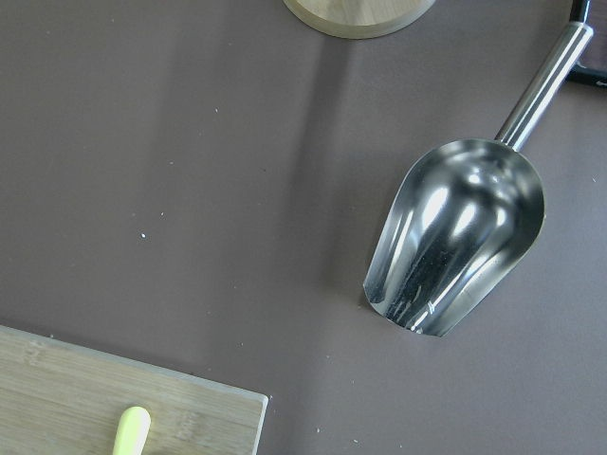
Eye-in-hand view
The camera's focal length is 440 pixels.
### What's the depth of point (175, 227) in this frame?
0.356 m

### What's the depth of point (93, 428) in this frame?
0.330 m

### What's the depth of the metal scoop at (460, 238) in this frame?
0.312 m

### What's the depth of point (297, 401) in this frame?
0.336 m

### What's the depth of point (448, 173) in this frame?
0.311 m

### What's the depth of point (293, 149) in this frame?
0.354 m

